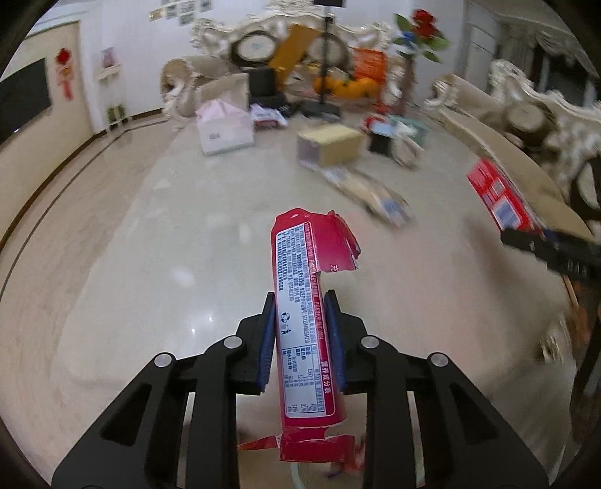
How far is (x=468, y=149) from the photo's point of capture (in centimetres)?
49.3

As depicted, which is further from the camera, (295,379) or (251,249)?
(251,249)

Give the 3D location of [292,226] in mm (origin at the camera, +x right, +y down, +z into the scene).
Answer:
(-5, -11, 133)

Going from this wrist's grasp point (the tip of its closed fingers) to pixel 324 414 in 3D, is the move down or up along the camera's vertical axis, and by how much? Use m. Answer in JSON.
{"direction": "down", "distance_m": 0.031}

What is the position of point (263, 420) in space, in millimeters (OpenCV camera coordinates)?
(-23, 114, 117)

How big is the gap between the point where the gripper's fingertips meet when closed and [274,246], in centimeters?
3.7

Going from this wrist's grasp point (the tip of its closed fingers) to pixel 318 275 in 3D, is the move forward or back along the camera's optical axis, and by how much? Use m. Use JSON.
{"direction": "back", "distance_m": 0.020}

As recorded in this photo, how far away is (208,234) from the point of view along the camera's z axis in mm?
224

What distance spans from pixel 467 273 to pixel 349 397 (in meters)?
0.179

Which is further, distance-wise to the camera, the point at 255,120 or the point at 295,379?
the point at 255,120

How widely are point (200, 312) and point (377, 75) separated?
2.645 ft

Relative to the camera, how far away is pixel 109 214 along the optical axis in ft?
3.485

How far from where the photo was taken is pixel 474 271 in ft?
0.664

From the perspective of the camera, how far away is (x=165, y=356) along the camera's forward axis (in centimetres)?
6.5

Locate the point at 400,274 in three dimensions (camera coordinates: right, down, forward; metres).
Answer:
(0.093, 0.028, 0.199)

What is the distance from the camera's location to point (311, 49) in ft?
4.205

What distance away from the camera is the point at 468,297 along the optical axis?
0.591 feet

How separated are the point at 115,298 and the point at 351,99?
666mm

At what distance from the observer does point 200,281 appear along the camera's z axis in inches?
7.27

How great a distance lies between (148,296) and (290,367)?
0.152 m

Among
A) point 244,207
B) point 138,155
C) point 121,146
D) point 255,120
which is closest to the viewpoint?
point 244,207

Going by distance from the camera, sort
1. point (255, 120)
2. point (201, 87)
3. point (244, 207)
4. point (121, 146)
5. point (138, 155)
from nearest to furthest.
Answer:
point (244, 207) → point (255, 120) → point (201, 87) → point (138, 155) → point (121, 146)

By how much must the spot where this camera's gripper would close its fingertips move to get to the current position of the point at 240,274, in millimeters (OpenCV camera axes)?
(-51, -10, 63)

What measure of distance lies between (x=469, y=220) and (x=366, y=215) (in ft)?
0.539

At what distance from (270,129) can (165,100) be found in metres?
1.354

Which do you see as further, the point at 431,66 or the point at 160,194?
the point at 431,66

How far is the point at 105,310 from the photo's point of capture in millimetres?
151
